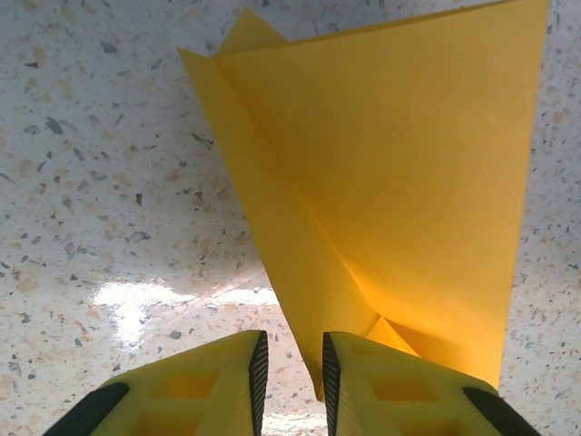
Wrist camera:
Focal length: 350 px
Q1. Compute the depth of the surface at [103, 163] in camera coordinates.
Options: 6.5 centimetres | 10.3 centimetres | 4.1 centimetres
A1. 10.3 centimetres

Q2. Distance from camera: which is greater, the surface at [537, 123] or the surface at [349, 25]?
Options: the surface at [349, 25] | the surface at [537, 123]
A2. the surface at [537, 123]

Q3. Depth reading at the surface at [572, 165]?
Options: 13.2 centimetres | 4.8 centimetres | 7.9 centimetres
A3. 13.2 centimetres

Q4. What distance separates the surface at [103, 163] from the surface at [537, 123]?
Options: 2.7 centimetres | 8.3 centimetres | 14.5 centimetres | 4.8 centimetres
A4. 14.5 centimetres

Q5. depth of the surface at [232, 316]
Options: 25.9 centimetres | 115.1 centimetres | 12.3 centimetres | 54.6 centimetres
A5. 12.3 centimetres

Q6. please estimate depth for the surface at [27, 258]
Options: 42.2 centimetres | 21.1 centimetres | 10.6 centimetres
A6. 10.6 centimetres

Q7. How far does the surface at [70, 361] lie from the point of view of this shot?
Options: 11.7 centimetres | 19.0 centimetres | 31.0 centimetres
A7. 11.7 centimetres

